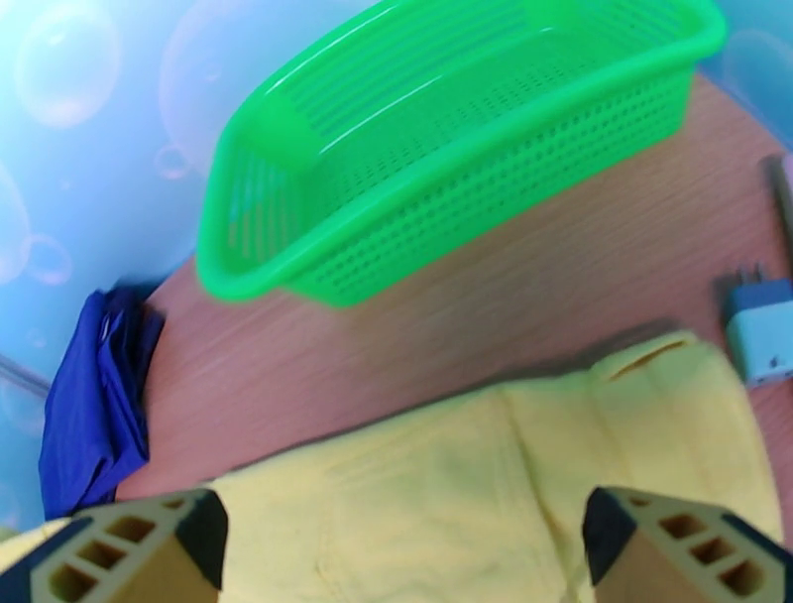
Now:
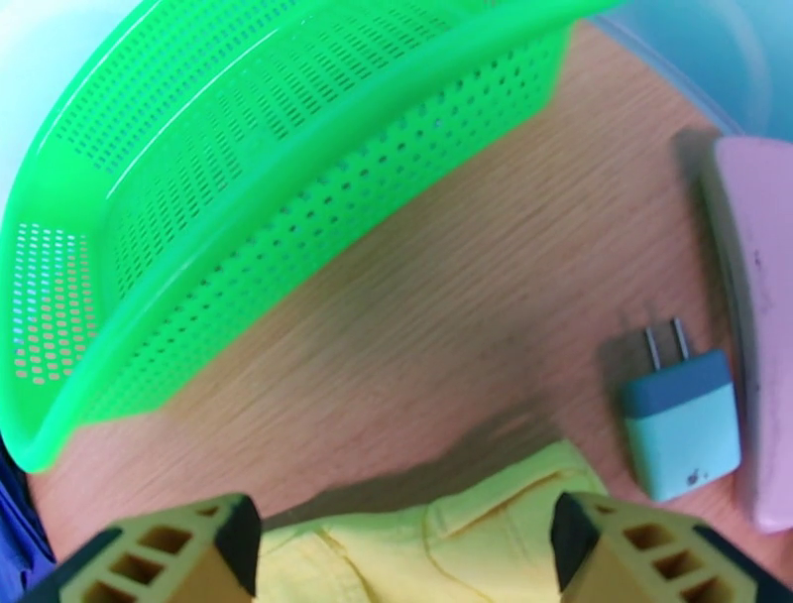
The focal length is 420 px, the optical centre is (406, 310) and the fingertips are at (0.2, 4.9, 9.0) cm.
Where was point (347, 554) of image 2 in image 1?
[513, 414]
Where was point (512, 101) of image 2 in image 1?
[648, 123]
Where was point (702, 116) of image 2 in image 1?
[781, 148]
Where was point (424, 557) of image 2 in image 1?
[586, 398]
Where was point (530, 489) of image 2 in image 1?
[664, 350]
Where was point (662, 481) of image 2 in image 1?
[752, 363]
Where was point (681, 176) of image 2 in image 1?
[766, 184]
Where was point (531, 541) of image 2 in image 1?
[668, 381]
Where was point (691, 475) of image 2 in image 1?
[772, 359]
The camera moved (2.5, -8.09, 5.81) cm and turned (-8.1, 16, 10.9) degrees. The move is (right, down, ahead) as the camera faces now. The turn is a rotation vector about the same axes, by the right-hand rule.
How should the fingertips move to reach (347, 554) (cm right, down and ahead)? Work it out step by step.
In image 1: (513, 414)
Lens distortion: too large to triangulate
Depth by eye ≈ 14.6 cm
Right of the camera ≈ -2.4 cm
Down from the camera ≈ 9.9 cm
Offset = (right, down, depth) − fingertips = (-2.4, 9.9, 14.6) − (0.2, 4.9, 9.0) = (-2.6, 5.0, 5.6) cm
Between the fingers? no
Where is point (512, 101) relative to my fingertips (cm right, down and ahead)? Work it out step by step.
In image 1: (648, 123)
Lens distortion: too large to triangulate
Depth by eye ≈ 15.0 cm
Right of the camera ≈ 4.4 cm
Down from the camera ≈ -8.5 cm
Offset = (right, down, depth) − fingertips = (4.4, -8.5, 15.0) − (0.2, 4.9, 9.0) = (4.2, -13.4, 6.0) cm
Between the fingers? no
